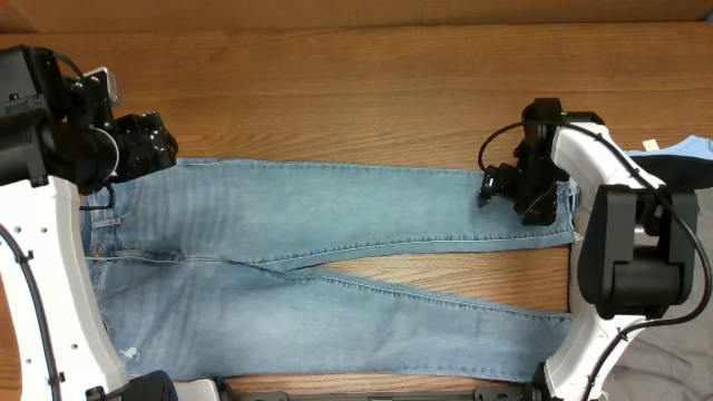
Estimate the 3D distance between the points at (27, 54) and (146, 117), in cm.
14.7
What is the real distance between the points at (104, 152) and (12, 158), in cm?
13.5
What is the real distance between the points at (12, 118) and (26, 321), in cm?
16.0
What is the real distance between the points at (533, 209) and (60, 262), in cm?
69.0
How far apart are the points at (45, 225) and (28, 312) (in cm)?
6.6
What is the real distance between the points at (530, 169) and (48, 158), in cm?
63.9
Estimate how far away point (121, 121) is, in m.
0.567
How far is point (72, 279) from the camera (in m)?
0.400
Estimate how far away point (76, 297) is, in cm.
39.6
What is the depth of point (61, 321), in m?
0.382
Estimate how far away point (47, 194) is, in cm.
39.3
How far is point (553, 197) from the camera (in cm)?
85.4
